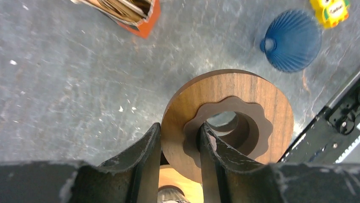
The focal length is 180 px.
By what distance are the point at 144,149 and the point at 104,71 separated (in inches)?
11.63

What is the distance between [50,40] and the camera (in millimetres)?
322

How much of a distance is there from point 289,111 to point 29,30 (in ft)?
1.35

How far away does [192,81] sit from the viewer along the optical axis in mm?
127

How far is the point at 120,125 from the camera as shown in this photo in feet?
1.21

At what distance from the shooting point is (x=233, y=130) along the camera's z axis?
0.537ft

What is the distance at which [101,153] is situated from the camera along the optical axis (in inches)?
14.85

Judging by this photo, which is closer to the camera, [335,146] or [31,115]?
[31,115]

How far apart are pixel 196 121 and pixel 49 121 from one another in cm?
35.0

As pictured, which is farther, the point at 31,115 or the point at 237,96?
the point at 31,115

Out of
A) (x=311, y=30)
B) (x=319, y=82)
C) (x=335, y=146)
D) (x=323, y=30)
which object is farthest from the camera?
(x=335, y=146)

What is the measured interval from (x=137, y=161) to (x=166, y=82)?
29.2cm

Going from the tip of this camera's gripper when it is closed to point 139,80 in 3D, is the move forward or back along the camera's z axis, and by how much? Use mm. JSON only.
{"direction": "forward", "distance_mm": 203}

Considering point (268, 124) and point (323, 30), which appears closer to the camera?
point (268, 124)

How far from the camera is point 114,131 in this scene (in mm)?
370

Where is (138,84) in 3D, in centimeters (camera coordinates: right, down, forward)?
(-8.6, -3.4, 35.4)

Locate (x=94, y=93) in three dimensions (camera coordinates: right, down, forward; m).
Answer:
(-0.170, -0.015, 0.350)

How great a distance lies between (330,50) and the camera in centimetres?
37.6

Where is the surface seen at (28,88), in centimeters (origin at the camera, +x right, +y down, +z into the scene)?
(-28.6, -2.4, 33.6)

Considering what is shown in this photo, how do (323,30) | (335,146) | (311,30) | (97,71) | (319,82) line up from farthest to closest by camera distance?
(335,146)
(319,82)
(323,30)
(97,71)
(311,30)

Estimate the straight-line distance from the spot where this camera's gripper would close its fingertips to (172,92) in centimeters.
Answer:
21.8

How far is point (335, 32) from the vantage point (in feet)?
1.21

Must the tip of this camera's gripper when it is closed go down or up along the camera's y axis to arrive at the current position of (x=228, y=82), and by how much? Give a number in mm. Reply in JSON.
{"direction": "up", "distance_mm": 31}

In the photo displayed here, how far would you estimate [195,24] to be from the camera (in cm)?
34.0

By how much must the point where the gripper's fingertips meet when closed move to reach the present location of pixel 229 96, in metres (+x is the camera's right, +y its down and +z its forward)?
(0.033, -0.022, -0.028)

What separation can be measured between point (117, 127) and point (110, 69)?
11.5 cm

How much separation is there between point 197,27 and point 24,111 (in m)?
0.36
